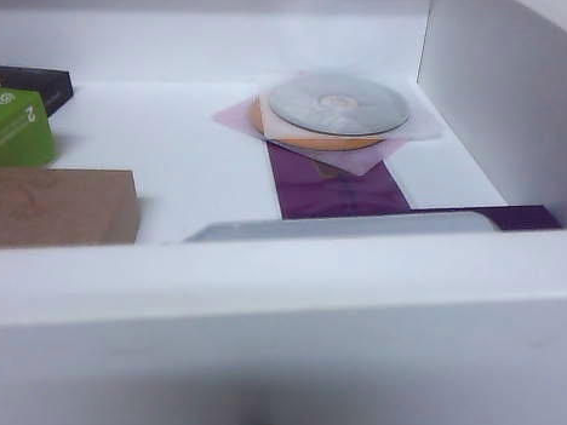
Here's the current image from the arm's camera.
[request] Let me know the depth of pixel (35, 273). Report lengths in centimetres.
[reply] 8.7 cm
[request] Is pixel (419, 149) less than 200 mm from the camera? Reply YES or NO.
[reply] NO
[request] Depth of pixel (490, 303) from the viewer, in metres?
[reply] 0.086 m
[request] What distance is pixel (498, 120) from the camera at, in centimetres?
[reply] 36.4 cm
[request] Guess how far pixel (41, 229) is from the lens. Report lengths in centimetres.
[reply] 26.2 cm
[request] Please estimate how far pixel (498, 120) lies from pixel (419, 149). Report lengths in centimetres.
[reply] 6.1 cm
